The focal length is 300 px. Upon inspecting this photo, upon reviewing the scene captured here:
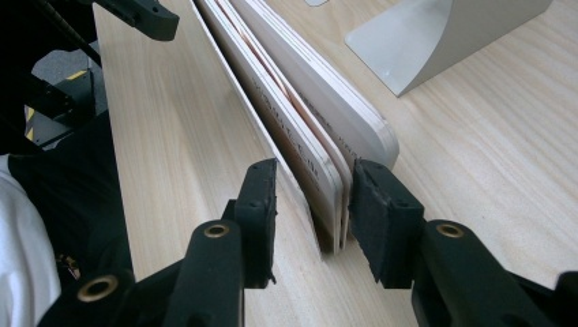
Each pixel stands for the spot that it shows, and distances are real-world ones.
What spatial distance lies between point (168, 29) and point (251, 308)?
182 mm

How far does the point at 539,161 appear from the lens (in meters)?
0.19

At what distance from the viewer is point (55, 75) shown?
1502 mm

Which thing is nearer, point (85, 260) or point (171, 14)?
point (171, 14)

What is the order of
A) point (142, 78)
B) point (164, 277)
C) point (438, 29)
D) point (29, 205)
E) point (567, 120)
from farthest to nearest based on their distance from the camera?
point (142, 78) → point (29, 205) → point (438, 29) → point (567, 120) → point (164, 277)

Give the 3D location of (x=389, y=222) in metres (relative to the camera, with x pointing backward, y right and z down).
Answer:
(-0.074, 0.025, 0.015)

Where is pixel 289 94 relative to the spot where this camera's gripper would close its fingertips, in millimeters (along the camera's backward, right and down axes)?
(-18, -8, -37)

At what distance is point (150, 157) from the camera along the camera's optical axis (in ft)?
0.90

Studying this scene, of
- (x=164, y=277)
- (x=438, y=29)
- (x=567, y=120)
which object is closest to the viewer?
(x=164, y=277)

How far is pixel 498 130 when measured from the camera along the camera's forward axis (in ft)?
0.68

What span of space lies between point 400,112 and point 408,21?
0.312 ft

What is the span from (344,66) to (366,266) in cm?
16.7

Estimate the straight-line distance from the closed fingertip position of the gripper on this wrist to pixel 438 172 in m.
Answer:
0.13

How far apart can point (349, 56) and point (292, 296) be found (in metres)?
0.20

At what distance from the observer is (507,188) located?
19.0 centimetres

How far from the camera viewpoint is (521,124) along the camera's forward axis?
8.01 inches

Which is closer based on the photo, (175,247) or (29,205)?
(175,247)

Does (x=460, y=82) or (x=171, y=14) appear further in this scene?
(x=460, y=82)

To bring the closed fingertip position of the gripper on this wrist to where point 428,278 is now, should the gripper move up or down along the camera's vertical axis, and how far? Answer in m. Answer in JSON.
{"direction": "down", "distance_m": 0.021}

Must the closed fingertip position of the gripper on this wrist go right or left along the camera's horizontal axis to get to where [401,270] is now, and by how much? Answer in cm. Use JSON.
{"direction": "right", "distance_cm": 2.1}

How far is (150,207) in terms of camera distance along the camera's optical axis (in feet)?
0.82

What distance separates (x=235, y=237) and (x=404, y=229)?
4.2 centimetres

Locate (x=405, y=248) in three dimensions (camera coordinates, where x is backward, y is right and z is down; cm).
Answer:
(-7.6, 3.0, 2.2)

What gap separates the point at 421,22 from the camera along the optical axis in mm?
258

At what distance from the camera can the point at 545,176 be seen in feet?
0.61

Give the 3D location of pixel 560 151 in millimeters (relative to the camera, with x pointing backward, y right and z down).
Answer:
(-191, 176, -7)
